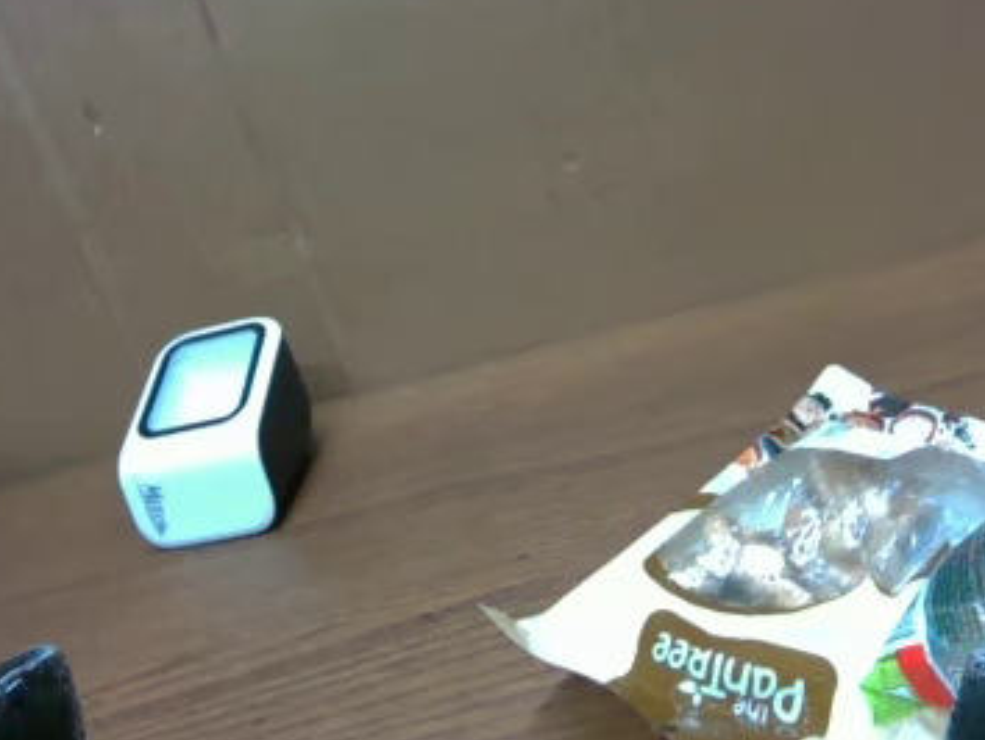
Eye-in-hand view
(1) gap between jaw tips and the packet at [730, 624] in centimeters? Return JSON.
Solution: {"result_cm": 22.8}
